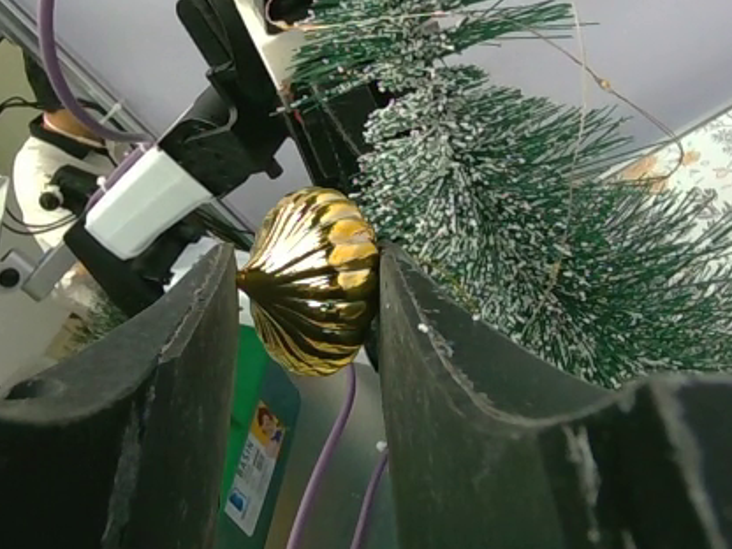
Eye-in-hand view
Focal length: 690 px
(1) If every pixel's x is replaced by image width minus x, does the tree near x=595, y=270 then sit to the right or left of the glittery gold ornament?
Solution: Left.
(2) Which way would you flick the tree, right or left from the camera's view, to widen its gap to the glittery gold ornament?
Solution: Right.
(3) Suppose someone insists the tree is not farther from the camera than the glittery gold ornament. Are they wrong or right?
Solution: Wrong.
